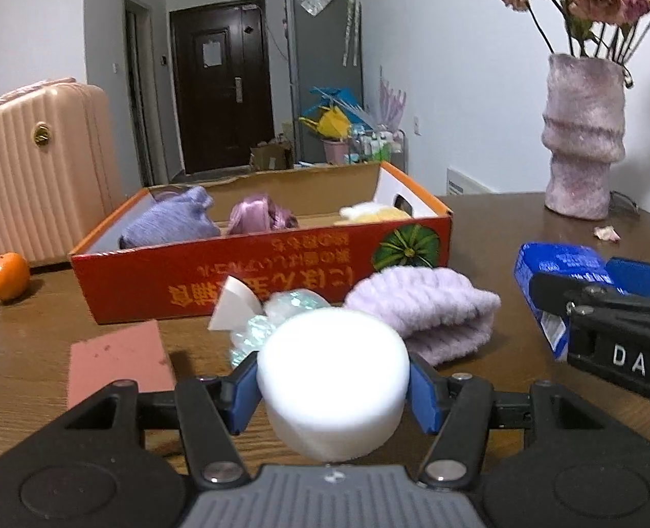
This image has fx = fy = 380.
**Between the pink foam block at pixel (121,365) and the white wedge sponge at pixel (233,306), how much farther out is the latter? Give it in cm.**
7.9 cm

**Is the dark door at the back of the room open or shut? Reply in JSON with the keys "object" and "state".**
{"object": "dark door", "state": "shut"}

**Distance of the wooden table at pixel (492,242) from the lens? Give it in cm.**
41.5 cm

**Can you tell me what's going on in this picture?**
A black gripper with blue pads holds a round white object over a wooden table scattered with household items, with a suitcase, a vase of flowers and a doorway around it.

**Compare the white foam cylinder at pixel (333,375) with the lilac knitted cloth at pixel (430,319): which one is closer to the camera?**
the white foam cylinder

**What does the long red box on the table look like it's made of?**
It seems to be made of cardboard.

